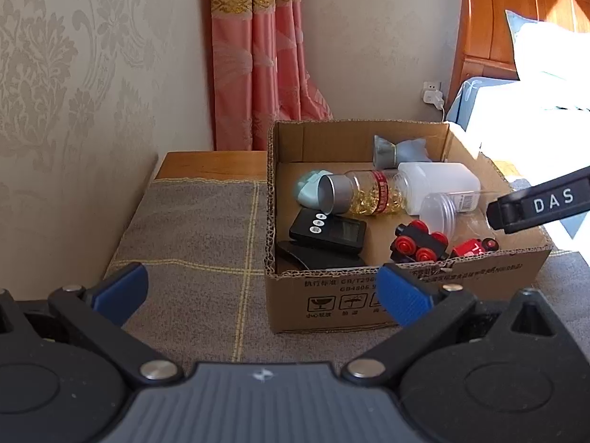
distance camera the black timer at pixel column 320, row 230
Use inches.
About 12.6 in
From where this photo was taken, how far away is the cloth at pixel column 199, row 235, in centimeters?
About 36.3 cm
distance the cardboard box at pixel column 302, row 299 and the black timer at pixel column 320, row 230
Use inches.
About 3.6 in
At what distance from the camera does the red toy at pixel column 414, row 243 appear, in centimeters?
About 27.0 cm
